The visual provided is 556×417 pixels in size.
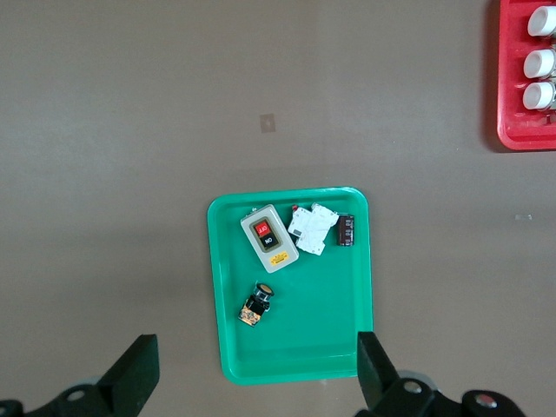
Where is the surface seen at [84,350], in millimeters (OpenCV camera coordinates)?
(-350, 247, 596)

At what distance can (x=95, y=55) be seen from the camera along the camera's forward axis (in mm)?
541

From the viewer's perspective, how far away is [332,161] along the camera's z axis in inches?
22.32

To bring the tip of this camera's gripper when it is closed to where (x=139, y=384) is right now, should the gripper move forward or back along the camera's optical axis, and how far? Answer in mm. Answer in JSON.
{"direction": "back", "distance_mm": 35}

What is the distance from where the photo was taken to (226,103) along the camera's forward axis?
553mm

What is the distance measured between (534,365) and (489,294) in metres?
0.163

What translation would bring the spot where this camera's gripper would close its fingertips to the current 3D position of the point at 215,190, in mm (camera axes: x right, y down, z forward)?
(-99, -99, 405)

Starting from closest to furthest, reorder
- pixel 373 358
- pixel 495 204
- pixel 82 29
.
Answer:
pixel 373 358 < pixel 82 29 < pixel 495 204

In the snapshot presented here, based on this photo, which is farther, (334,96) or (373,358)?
(334,96)

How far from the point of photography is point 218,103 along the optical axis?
55.3 centimetres

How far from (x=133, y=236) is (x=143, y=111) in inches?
8.30

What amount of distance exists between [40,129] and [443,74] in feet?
2.213

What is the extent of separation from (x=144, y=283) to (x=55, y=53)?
405mm

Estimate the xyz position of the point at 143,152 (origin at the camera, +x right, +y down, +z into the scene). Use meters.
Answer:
(-0.229, -0.100, 0.560)

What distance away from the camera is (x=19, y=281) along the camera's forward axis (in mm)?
580

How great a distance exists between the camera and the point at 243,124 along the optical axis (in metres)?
0.558

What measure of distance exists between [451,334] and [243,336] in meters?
0.375

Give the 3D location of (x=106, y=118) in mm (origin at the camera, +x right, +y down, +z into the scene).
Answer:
(-288, -155, 553)

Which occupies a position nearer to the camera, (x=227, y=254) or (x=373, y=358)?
(x=373, y=358)

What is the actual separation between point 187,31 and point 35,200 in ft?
1.248

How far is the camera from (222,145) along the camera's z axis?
561 mm

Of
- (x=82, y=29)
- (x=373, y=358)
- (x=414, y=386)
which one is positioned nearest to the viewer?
(x=414, y=386)

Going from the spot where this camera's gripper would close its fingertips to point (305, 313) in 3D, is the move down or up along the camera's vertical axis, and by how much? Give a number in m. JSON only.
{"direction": "down", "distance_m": 0.116}

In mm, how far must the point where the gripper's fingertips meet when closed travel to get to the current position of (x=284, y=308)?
441

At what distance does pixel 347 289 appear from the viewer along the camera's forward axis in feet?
1.936

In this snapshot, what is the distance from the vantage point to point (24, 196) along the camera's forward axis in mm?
565
